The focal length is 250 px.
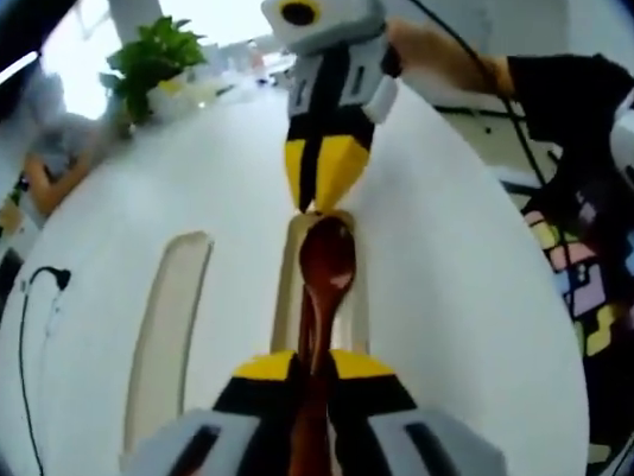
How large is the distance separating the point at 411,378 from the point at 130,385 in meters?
0.212

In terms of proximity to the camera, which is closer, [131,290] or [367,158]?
[367,158]

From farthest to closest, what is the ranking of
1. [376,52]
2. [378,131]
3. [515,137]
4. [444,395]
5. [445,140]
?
[515,137] → [378,131] → [445,140] → [376,52] → [444,395]

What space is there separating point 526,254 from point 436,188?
4.30 inches

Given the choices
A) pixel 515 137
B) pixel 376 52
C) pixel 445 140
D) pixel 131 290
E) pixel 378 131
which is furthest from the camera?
pixel 515 137

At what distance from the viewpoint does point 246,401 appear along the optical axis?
0.063m

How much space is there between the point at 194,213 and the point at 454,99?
254.2 cm

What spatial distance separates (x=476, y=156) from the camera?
9.74 inches

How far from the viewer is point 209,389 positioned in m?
0.131

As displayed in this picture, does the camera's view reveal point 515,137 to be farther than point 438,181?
Yes

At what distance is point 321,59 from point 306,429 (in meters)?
0.236

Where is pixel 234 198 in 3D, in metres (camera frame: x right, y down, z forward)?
(-0.091, -0.044, 0.262)

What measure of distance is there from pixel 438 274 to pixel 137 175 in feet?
1.764

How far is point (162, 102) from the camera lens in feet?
1.910

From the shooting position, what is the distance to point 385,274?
0.169 meters

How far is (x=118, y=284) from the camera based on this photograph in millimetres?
209

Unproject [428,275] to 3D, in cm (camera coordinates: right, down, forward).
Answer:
(7.9, 2.7, 16.2)

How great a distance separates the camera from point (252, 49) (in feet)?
2.760

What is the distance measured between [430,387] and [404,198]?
160mm

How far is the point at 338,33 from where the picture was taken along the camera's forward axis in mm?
129

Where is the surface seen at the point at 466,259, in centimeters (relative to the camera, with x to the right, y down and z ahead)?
(11.3, 1.6, 16.4)

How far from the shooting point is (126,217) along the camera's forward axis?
29.6 centimetres
